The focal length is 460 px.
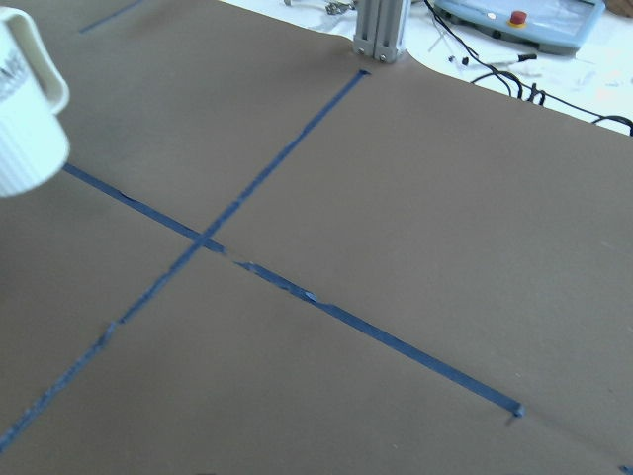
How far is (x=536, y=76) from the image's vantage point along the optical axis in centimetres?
80.8

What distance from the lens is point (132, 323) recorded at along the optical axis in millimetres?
375

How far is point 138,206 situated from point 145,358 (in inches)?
6.55

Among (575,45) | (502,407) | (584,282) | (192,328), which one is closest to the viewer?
(502,407)

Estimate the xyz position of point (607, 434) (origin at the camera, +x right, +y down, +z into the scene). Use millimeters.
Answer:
(210, 145, 330)

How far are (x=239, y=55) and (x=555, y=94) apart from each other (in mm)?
532

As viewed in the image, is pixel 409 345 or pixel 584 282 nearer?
pixel 409 345

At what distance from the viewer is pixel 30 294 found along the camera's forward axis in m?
0.389

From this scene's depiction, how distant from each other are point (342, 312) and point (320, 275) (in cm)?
4.2

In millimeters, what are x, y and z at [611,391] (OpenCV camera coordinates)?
(227, 120, 351)

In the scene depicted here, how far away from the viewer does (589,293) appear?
408 mm

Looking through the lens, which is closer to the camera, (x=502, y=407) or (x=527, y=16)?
(x=502, y=407)

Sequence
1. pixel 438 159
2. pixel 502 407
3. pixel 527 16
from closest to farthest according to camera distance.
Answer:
1. pixel 502 407
2. pixel 438 159
3. pixel 527 16

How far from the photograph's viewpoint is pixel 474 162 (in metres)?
0.515

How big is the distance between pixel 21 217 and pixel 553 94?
79.7 cm

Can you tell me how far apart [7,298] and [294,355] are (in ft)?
0.815

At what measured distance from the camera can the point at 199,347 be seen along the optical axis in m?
0.363

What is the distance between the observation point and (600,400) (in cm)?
34.6

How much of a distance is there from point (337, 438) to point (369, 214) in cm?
21.8

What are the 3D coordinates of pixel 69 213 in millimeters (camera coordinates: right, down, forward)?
(-243, -22, 448)

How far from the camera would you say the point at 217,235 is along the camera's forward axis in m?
0.437

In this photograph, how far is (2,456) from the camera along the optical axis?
0.308 meters

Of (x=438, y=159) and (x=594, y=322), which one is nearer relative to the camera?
(x=594, y=322)
